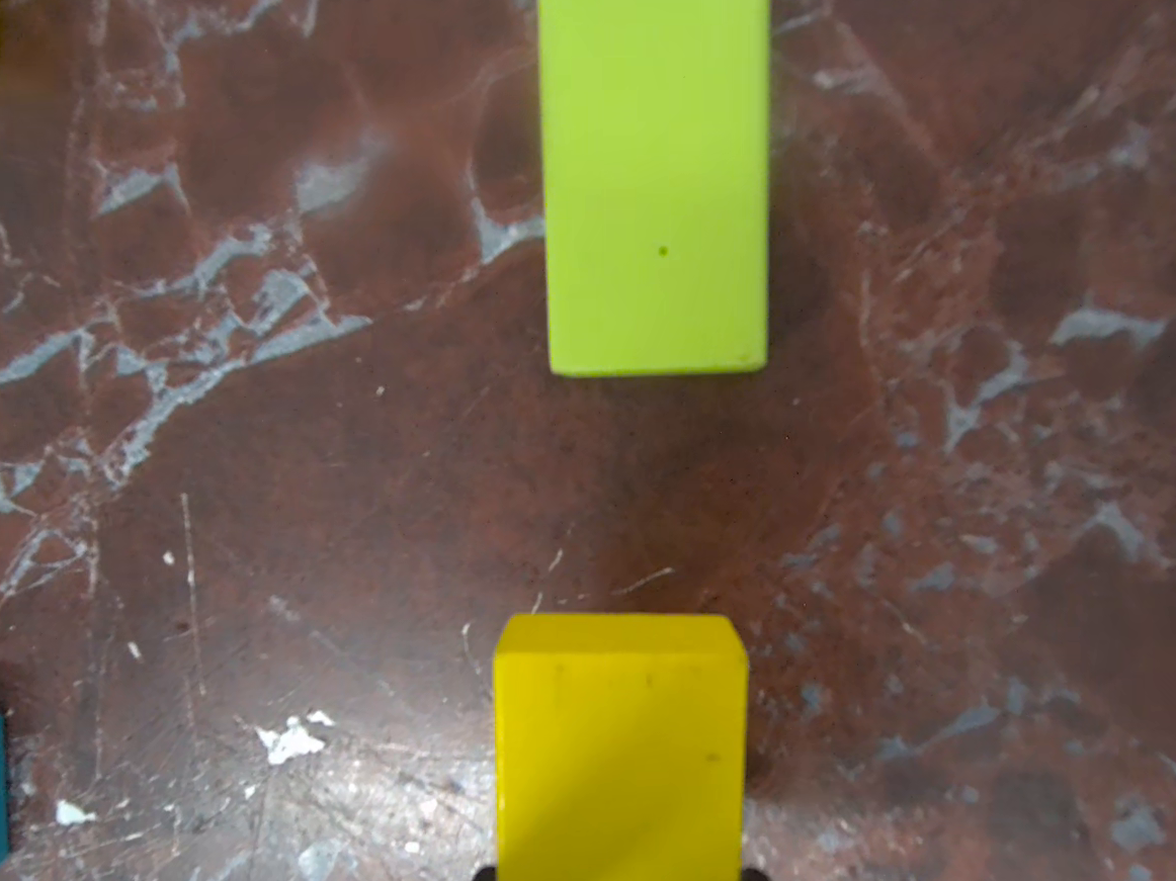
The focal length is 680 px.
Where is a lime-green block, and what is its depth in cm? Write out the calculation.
Position in the image: (654, 136)
Opposite edges: (541, 136), (768, 136)
Size in pixels = 768 − 541 = 227 px
True size ≈ 3.0 cm
Depth = focal length × true size / size in pixels = 680 × 3.0 / 227 = 9.0 cm
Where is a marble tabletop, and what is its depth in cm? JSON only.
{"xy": [1140, 525], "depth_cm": 10.3}
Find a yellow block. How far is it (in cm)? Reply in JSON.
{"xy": [618, 768], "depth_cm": 8.2}
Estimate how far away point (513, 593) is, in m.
0.116
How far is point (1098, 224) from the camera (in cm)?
9.8
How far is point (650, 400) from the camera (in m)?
0.109
